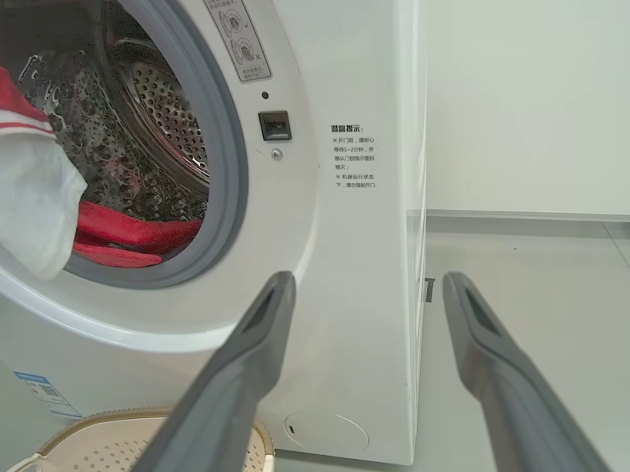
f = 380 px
Of the two, the spot at x=438, y=136 and the spot at x=311, y=294, which is closest to the camera?
spot at x=311, y=294
Given the spot at x=117, y=447 and the spot at x=498, y=46, return the one closer to the camera.
spot at x=117, y=447
Which of these two is further from the camera: the spot at x=287, y=72, the spot at x=124, y=88?
spot at x=124, y=88
